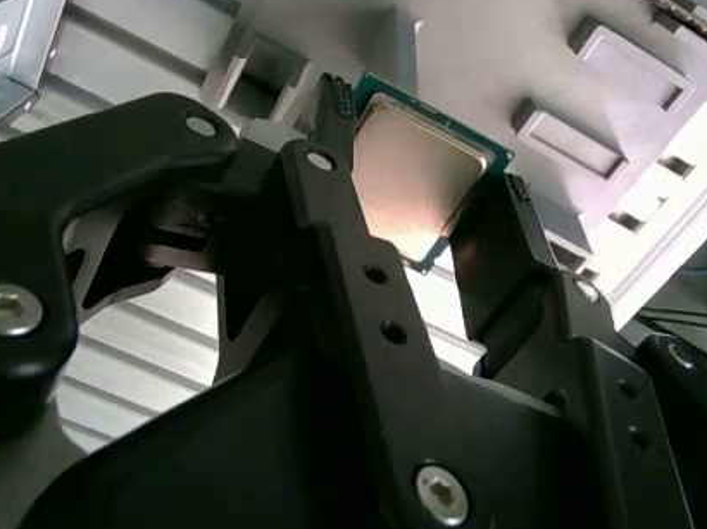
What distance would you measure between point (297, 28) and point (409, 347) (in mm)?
266

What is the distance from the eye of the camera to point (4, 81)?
0.33m

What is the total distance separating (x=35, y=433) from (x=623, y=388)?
0.247ft

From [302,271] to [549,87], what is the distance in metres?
0.27

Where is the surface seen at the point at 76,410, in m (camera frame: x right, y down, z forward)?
(-0.189, 0.099, 0.477)

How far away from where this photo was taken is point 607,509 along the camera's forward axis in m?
0.08

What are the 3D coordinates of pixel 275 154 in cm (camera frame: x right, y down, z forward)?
(-1.4, -2.0, 12.0)

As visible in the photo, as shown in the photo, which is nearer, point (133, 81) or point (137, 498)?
point (137, 498)

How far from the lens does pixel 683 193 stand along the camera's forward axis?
36.4 cm

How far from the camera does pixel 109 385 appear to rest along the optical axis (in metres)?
0.46

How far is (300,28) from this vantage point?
1.037 feet

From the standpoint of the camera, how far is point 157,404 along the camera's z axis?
0.47 meters

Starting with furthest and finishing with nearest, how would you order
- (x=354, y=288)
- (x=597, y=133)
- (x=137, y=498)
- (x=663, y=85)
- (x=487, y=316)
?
(x=597, y=133), (x=663, y=85), (x=487, y=316), (x=354, y=288), (x=137, y=498)

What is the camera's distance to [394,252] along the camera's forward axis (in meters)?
0.10

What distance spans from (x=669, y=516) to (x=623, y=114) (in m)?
0.29

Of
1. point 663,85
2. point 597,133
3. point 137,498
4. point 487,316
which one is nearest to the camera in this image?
point 137,498

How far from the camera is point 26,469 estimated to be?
0.07 metres

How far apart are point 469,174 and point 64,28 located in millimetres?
260

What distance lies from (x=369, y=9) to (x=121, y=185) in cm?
24.7

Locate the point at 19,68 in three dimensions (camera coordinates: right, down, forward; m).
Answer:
(-0.164, -0.097, 0.330)

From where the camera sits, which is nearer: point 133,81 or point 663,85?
point 663,85

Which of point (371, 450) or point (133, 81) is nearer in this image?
point (371, 450)

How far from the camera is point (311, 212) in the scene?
9.7 cm
